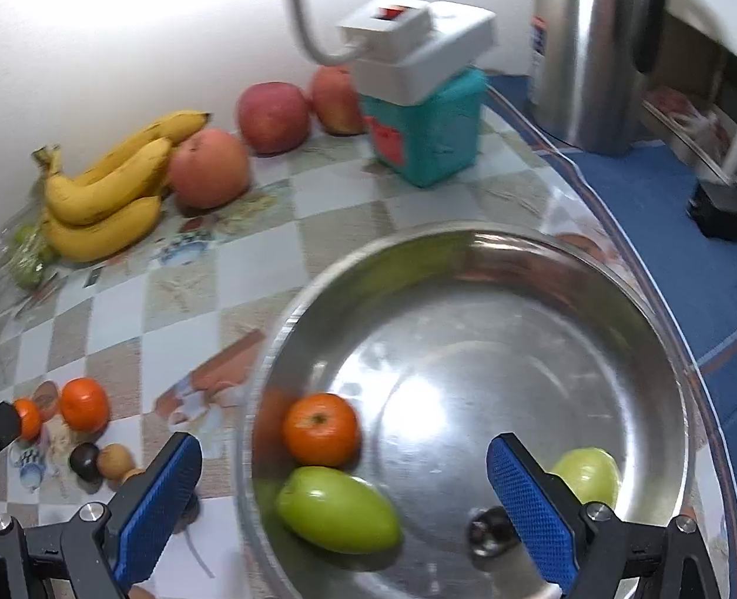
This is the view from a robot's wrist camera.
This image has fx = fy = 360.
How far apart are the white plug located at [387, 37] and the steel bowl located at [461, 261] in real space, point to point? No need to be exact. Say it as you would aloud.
Thirteen centimetres.

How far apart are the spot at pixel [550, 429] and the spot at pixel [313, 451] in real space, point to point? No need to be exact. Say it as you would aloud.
Twelve centimetres.

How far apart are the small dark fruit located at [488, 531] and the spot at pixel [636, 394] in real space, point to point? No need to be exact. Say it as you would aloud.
Twelve centimetres.

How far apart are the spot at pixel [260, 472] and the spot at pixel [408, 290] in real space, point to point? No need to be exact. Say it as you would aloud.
Thirteen centimetres.

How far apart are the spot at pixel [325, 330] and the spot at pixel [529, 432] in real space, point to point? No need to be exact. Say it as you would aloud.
Twelve centimetres.

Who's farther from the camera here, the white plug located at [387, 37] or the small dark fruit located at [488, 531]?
The white plug.

